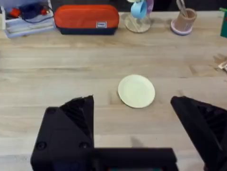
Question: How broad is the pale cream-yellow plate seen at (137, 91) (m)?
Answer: roughly 0.12 m

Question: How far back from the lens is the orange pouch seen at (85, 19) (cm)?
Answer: roughly 60 cm

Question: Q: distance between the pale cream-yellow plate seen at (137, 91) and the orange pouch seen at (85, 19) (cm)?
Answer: roughly 31 cm

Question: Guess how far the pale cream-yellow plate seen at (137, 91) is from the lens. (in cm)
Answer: roughly 54 cm

